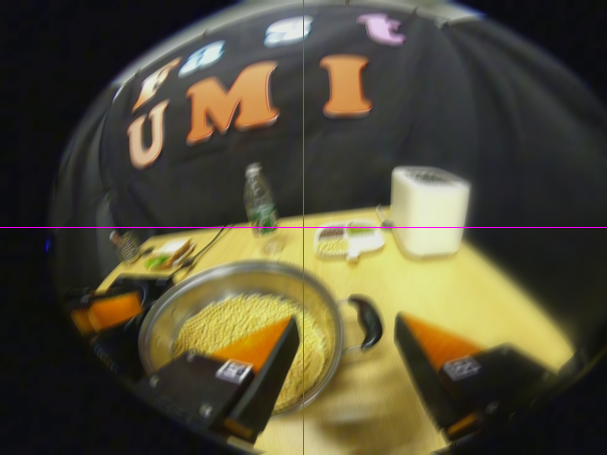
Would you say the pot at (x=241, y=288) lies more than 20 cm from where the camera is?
yes
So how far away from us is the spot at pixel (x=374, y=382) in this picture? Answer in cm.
14.4 cm
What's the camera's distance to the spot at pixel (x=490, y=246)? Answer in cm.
58.1 cm
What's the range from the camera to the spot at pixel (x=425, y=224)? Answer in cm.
29.8 cm
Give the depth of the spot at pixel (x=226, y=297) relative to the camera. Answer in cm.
29.3 cm
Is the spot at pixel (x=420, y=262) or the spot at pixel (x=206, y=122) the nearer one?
the spot at pixel (x=420, y=262)
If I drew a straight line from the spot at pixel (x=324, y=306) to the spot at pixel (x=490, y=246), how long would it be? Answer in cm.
85.2 cm
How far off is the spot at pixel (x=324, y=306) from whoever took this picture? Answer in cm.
20.6 cm
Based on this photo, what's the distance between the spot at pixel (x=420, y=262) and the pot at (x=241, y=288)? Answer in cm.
32.0 cm
